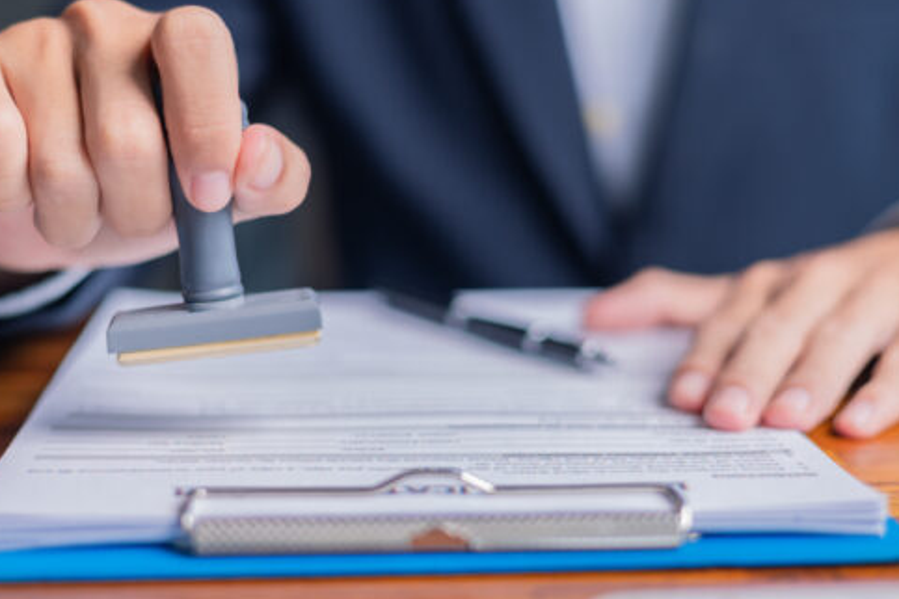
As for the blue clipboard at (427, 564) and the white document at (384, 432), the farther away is the white document.
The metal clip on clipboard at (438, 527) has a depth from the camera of 12.4 inches.
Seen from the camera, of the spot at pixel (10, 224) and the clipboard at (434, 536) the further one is the spot at pixel (10, 224).
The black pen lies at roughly 18.8 inches from the camera.
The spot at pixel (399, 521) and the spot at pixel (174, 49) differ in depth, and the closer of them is the spot at pixel (399, 521).
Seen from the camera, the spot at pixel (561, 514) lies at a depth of 12.5 inches.
